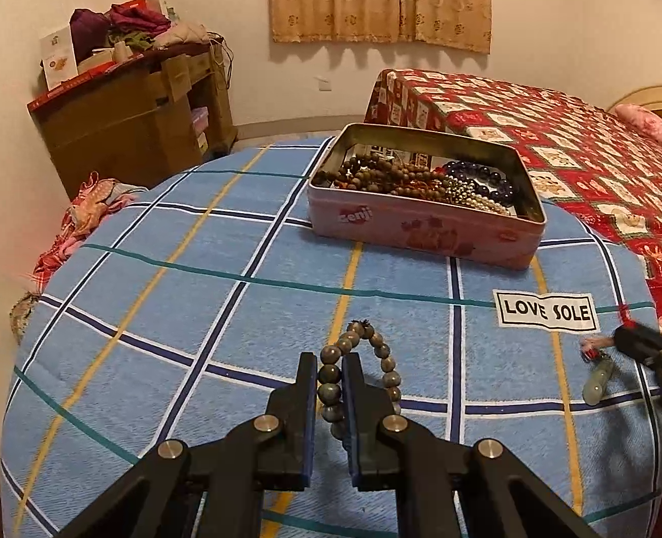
Depth-wise, of the spot at pixel (150, 234) and the spot at pixel (92, 305), the nearer is the spot at pixel (92, 305).
Depth-wise, of the spot at pixel (328, 156) and the spot at pixel (537, 58), the nearer is the spot at pixel (328, 156).
Depth-wise, of the spot at pixel (249, 293) and the spot at pixel (451, 352), the nearer is the spot at pixel (451, 352).
The z-distance from the camera to the spot at pixel (359, 21) is 152 centimetres.
A straight line from the spot at pixel (359, 21) to the spot at pixel (150, 234) would be 202 centimetres long.
The distance separating the spot at pixel (328, 156) and the spot at pixel (92, 305) is roughly 26 centimetres.
The distance separating the spot at pixel (249, 293) and the spot at pixel (451, 352) is roughly 15 centimetres.
